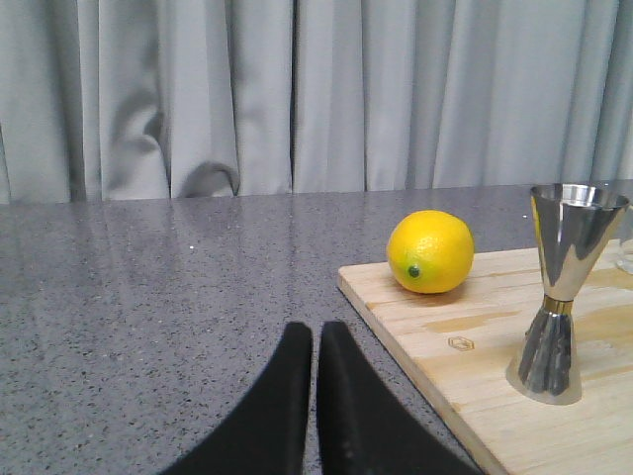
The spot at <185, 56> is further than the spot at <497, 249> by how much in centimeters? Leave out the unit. 9.8
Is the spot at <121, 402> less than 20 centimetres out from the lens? Nope
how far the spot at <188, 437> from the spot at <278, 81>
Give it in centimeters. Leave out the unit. 53.1
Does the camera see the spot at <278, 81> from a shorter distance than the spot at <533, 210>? Nope
